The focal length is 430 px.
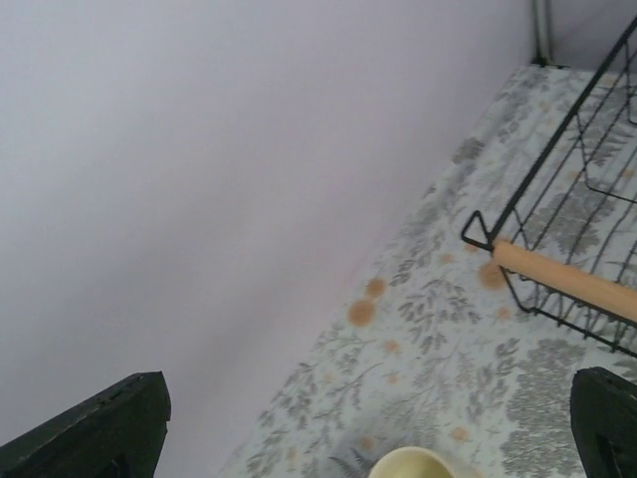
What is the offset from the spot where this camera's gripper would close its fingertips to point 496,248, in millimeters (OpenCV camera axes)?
(127, -27, 228)

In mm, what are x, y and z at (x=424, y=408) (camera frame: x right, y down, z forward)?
(119, 190, 474)

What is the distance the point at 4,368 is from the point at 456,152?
1.967ft

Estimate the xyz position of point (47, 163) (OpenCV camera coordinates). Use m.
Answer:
(-0.195, -0.054, 0.328)

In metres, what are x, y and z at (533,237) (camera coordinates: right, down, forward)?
(0.273, -0.002, 0.522)

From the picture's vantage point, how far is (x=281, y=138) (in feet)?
1.467

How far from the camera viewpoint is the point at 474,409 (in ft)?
1.470

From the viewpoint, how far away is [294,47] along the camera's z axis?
41.8cm

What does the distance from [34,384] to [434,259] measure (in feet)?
1.469

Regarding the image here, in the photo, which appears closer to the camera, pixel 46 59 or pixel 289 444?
pixel 46 59

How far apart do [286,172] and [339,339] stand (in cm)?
24.0

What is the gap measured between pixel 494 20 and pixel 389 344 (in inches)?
19.28

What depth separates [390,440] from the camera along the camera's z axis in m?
0.472

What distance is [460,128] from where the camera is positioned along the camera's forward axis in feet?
2.138

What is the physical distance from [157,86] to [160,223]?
11.7cm

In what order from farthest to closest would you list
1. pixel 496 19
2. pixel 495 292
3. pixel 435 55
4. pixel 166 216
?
1. pixel 496 19
2. pixel 435 55
3. pixel 495 292
4. pixel 166 216

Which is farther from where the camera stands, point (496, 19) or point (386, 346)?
point (496, 19)

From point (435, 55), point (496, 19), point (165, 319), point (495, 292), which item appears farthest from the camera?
point (496, 19)

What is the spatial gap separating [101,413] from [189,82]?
34.1 centimetres

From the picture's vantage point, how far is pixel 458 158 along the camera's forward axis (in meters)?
0.651

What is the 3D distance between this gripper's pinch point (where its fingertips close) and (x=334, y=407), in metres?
0.464

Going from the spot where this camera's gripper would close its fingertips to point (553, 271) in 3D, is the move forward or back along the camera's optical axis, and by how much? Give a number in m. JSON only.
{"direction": "forward", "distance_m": 0.197}

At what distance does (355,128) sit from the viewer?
0.509m

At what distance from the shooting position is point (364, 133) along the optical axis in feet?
1.714

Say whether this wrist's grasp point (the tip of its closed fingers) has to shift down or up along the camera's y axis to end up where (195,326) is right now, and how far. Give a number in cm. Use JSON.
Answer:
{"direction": "down", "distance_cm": 5.6}

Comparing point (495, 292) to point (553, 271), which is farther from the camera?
point (495, 292)

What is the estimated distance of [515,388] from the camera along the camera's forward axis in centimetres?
43.9
